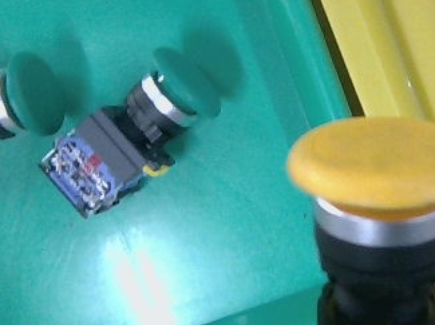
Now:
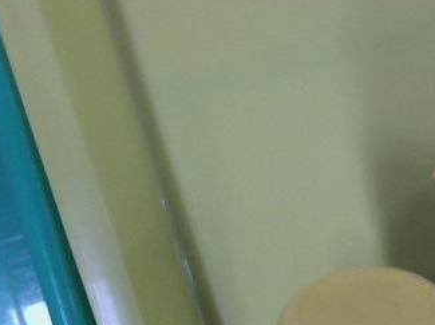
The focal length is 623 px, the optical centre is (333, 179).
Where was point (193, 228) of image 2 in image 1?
out of view
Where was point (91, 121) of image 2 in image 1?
out of view
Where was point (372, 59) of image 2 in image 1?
out of view
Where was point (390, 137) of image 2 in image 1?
out of view
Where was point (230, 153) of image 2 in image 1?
out of view
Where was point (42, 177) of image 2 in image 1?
out of view
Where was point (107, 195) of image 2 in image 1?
out of view
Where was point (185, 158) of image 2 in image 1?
out of view
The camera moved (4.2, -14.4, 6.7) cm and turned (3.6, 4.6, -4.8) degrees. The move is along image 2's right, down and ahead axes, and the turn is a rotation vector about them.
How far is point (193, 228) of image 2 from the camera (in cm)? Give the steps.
Same point in image 1: out of view, so can't triangulate
Depth by eye ≈ 21.8 cm
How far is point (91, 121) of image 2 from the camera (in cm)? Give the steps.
Same point in image 1: out of view, so can't triangulate
Depth by eye ≈ 19.5 cm
